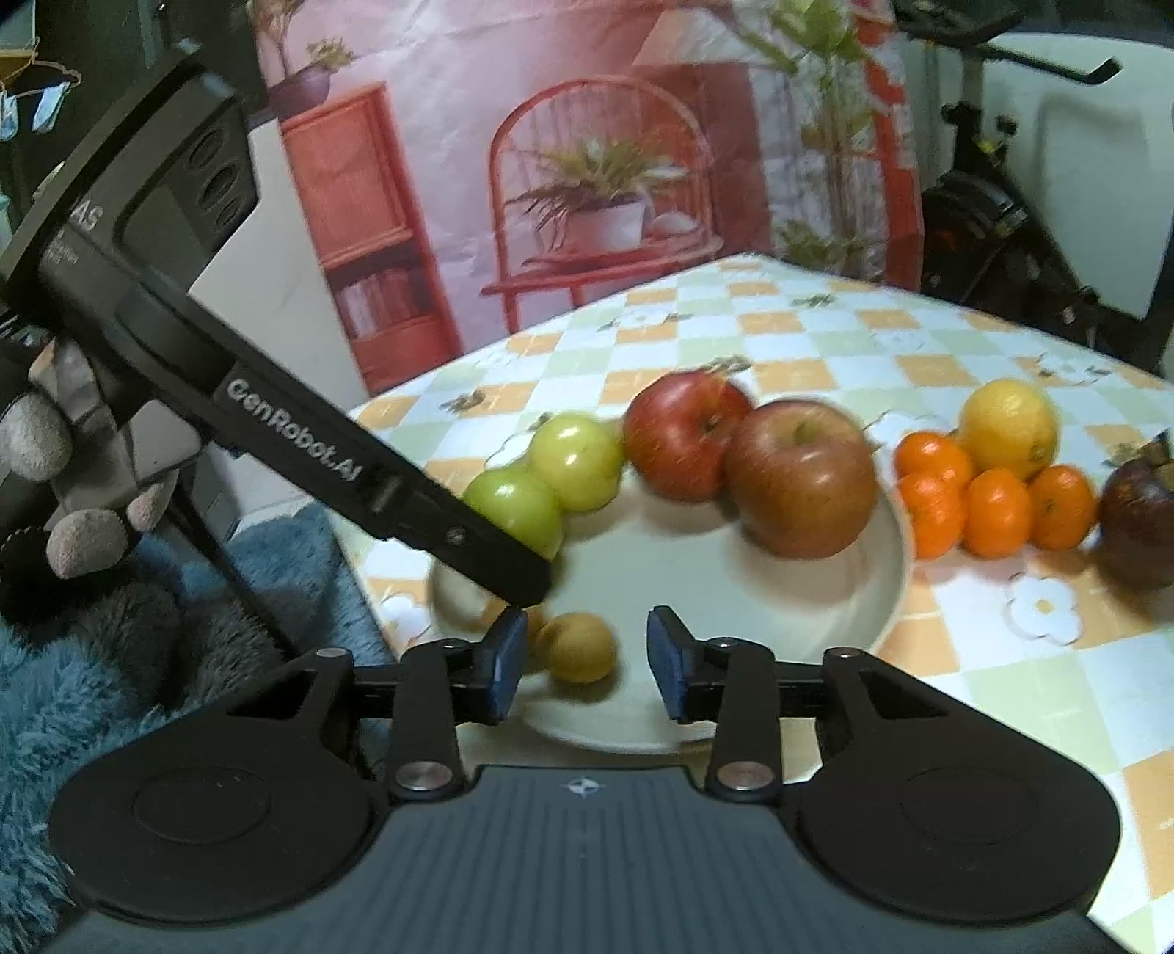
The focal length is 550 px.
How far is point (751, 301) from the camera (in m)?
0.501
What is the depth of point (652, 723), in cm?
16.7
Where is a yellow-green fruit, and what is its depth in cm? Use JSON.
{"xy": [577, 643], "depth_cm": 17.0}
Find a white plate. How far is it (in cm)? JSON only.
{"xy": [637, 555], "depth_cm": 23.9}
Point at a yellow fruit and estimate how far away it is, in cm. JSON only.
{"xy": [1009, 425], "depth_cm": 19.1}
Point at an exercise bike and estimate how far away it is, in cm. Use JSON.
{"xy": [992, 256], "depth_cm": 84.3}
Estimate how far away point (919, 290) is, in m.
1.049
